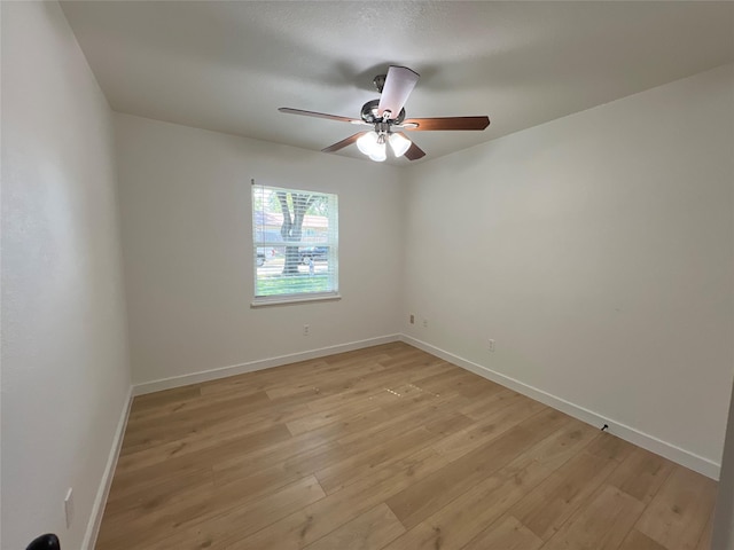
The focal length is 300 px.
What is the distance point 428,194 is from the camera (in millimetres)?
3750

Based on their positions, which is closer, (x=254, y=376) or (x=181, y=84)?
(x=181, y=84)

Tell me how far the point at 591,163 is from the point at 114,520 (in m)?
3.72

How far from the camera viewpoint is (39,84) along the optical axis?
1.11m

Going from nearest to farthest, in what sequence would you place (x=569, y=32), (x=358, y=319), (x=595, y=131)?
(x=569, y=32), (x=595, y=131), (x=358, y=319)

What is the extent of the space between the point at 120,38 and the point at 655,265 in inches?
136

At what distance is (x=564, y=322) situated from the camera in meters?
2.52

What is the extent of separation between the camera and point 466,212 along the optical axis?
329 centimetres

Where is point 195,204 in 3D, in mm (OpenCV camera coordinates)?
(-1602, -659, 2807)

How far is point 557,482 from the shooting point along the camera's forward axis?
1774 mm

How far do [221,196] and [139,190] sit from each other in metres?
0.64

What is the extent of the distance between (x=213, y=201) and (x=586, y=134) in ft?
10.6

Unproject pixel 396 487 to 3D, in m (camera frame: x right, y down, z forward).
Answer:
(0.17, 1.22, 1.72)

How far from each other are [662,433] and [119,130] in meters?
4.63

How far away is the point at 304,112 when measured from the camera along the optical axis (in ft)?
5.70

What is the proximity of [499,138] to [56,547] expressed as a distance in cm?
354

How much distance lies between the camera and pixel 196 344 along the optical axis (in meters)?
2.91

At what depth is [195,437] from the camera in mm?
2139

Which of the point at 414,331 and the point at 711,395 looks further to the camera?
the point at 414,331

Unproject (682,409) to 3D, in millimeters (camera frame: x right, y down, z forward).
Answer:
(2046, 872, 1945)

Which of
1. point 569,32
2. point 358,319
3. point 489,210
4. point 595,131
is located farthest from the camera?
point 358,319

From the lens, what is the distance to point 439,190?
360 cm

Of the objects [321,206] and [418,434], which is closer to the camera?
[418,434]
